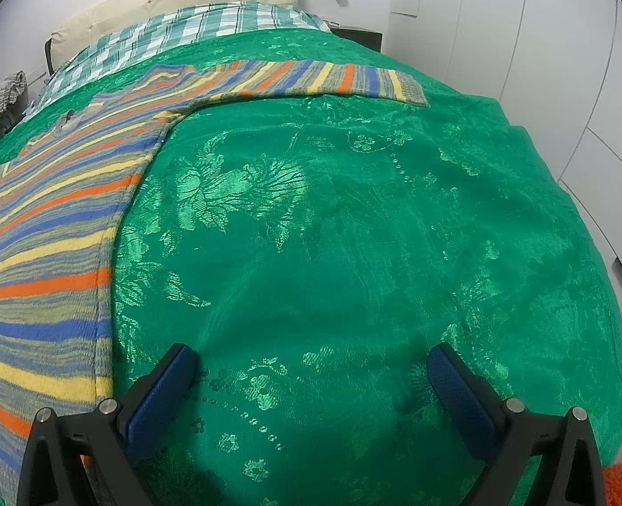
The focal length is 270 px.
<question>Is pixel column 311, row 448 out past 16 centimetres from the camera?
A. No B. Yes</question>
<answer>A.</answer>
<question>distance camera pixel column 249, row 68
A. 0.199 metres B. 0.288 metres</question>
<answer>B.</answer>
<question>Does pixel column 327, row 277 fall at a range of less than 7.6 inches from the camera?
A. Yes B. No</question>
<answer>A.</answer>
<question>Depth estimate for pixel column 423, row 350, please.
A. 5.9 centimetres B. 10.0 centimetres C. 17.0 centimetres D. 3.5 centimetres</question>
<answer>B.</answer>
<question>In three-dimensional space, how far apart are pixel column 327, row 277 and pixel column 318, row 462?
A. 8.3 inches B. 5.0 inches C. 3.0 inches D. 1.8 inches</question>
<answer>C.</answer>
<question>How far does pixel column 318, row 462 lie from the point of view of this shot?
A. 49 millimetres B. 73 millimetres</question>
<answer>B.</answer>
